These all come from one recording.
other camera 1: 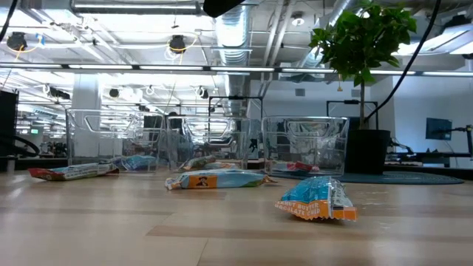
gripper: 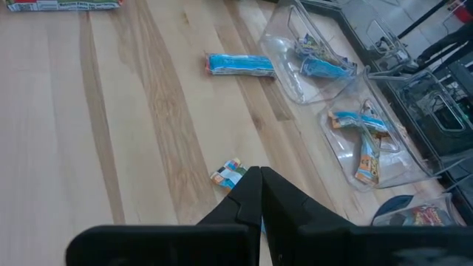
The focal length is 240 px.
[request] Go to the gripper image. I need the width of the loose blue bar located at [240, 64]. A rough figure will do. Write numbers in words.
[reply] thirty-two millimetres
